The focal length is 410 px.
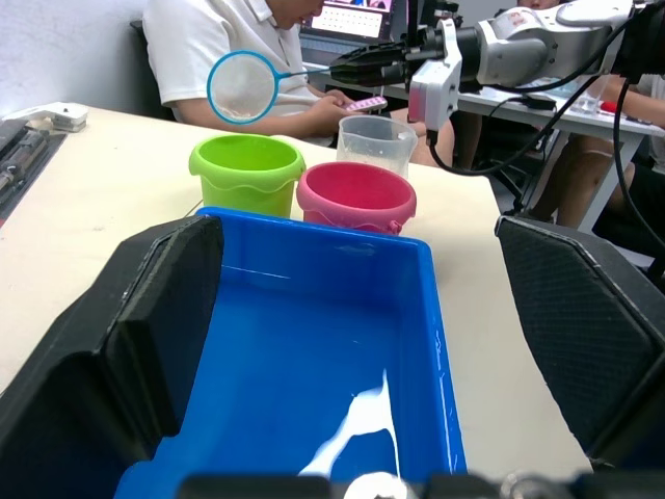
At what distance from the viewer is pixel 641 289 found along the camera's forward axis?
0.203ft

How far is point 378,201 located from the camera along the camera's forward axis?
0.404m

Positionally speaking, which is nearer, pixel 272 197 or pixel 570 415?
pixel 570 415

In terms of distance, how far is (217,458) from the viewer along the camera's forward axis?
224 mm

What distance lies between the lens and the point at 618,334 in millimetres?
60

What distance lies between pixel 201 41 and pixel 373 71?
51.3cm

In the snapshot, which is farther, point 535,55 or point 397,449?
point 535,55

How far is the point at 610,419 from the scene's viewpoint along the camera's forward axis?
0.062 m

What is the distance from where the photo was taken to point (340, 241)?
32.1 cm

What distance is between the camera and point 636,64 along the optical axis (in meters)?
0.334

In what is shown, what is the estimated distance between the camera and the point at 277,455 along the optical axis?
23.0 centimetres

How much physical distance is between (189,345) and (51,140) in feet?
2.166

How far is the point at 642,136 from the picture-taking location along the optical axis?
101.7 cm

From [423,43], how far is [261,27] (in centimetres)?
63.5

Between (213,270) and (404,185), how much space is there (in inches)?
11.85

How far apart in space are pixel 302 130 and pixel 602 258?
78.1 cm

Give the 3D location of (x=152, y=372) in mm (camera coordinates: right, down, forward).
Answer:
(-28, 19, 62)

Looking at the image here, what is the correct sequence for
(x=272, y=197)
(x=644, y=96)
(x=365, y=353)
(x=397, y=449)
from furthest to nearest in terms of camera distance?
1. (x=644, y=96)
2. (x=272, y=197)
3. (x=365, y=353)
4. (x=397, y=449)

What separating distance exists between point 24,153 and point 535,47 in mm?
593

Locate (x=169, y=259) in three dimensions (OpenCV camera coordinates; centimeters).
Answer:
(-2.7, 0.2, 6.7)

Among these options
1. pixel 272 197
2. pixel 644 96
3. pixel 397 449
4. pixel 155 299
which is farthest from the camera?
pixel 644 96

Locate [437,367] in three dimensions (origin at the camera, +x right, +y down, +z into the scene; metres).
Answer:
(0.058, 0.064, 0.217)

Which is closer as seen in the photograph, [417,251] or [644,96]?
[417,251]
